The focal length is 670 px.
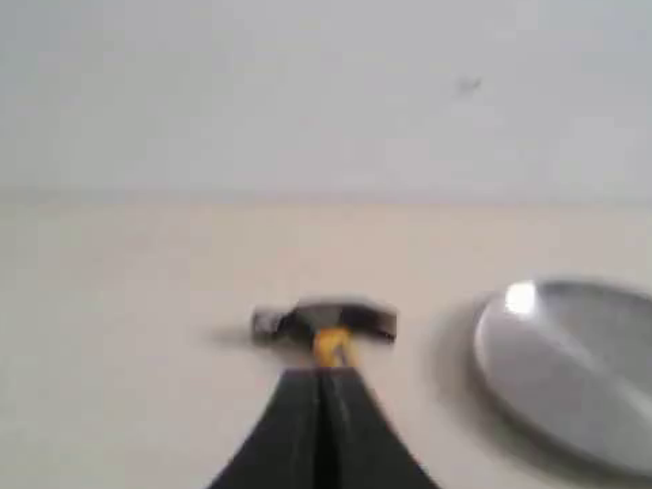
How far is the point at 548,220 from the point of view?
0.713 m

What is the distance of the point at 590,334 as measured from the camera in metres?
0.523

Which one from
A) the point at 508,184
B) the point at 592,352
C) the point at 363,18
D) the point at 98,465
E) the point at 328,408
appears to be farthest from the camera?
the point at 508,184

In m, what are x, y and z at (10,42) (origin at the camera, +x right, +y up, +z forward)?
(-0.299, 0.191, 0.634)

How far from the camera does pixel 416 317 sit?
54.9cm

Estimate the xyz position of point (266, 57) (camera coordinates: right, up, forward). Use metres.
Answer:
(-0.057, 0.181, 0.648)

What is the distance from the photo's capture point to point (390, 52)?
649mm

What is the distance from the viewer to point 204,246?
0.643 metres

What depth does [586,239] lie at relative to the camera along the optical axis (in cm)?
67.8

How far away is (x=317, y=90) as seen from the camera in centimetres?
66.6

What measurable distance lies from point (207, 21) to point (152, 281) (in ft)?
0.820

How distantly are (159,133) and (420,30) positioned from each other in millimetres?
280

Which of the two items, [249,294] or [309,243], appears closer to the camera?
[249,294]

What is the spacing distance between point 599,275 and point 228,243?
34.7 cm

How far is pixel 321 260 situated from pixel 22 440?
0.982 ft

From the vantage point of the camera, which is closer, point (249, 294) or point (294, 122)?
point (249, 294)

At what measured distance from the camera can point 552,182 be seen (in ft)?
2.379

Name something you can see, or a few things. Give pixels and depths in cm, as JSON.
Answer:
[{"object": "plate", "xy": [620, 374], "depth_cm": 48.5}, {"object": "hammer", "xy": [325, 325], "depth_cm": 49.3}]
